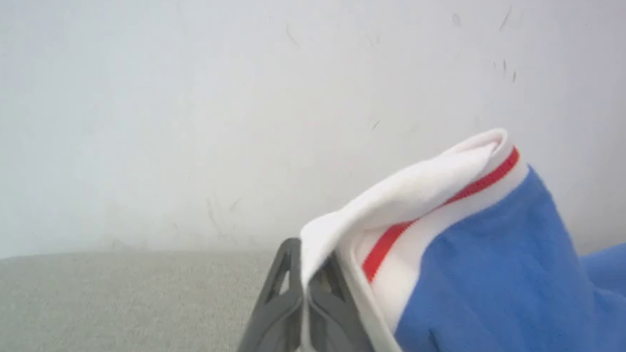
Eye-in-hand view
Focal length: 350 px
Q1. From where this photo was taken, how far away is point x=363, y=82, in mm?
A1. 467 mm

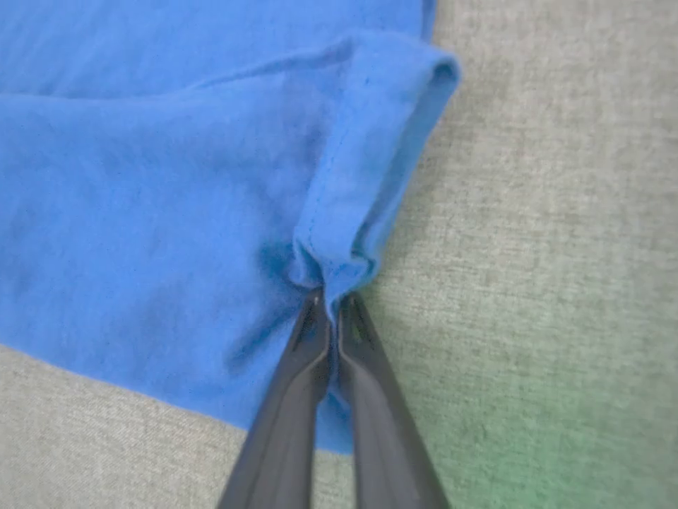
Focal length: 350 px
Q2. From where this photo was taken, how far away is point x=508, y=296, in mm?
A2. 86 mm

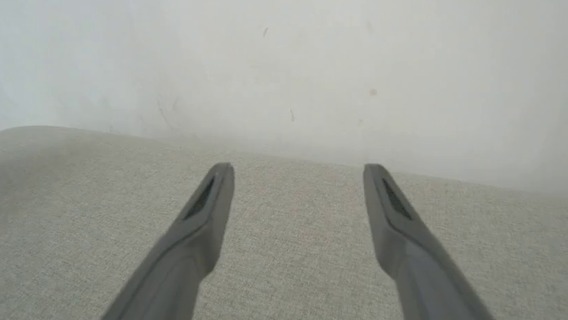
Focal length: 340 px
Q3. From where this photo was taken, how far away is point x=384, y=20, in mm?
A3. 399 mm

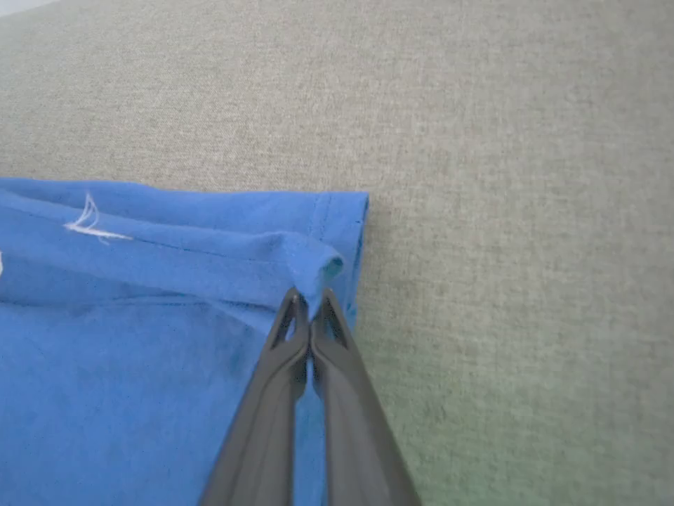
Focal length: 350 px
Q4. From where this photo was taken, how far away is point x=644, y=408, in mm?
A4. 101 mm

